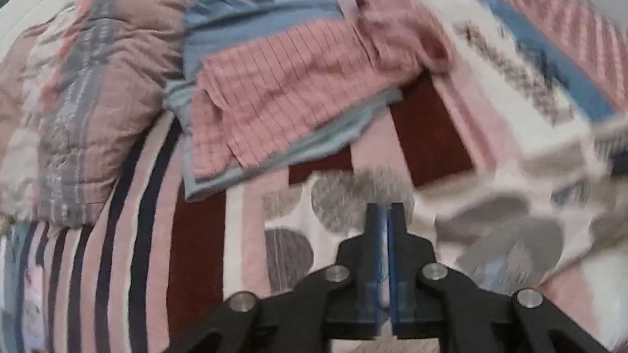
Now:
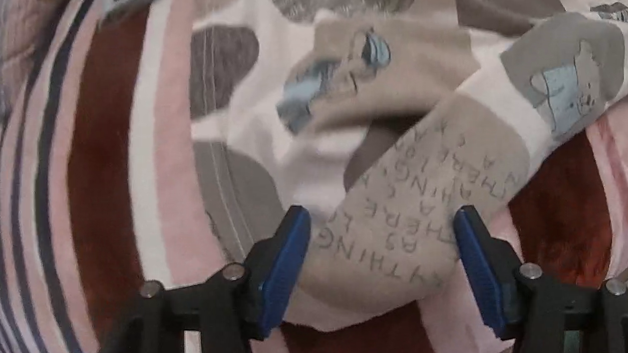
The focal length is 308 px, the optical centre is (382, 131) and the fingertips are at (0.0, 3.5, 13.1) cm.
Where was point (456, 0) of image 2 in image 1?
[435, 225]
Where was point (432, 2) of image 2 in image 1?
[419, 228]
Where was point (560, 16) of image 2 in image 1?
[506, 223]
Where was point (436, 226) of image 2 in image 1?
out of view
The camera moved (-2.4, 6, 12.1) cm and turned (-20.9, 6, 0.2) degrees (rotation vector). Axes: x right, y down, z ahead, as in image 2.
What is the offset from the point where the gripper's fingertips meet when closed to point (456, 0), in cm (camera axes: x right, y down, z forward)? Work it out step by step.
In image 1: (435, 225)
Lens distortion: too large to triangulate
Estimated depth ~ 16.0 cm
Right of the camera ~ 4.2 cm
Down from the camera ~ -7.5 cm
Offset = (right, down, depth) - fingertips = (4.2, -7.5, 16.0) - (0.0, 3.5, 13.1) = (4.2, -11.0, 2.9) cm
Would the fingertips close on that exact spot? no
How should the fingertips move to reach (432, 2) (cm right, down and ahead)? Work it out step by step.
In image 1: (419, 228)
Lens distortion: too large to triangulate
Estimated depth ~ 16.3 cm
Right of the camera ~ 2.9 cm
Down from the camera ~ -7.4 cm
Offset = (right, down, depth) - fingertips = (2.9, -7.4, 16.3) - (0.0, 3.5, 13.1) = (2.9, -10.9, 3.2) cm
Would the fingertips close on that exact spot? no
